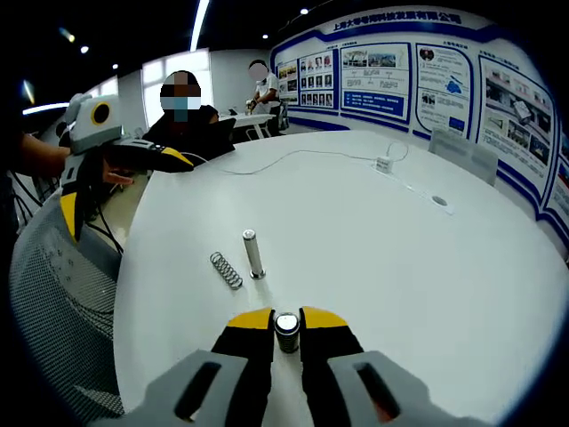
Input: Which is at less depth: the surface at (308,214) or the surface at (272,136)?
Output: the surface at (308,214)
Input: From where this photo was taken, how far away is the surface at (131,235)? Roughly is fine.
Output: 25 centimetres
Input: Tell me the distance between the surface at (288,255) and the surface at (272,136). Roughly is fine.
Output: 251 centimetres
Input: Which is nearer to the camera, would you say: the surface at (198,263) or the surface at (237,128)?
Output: the surface at (198,263)
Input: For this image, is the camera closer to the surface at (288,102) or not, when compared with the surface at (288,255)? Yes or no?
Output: no
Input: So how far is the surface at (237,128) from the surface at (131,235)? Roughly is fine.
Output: 225 centimetres
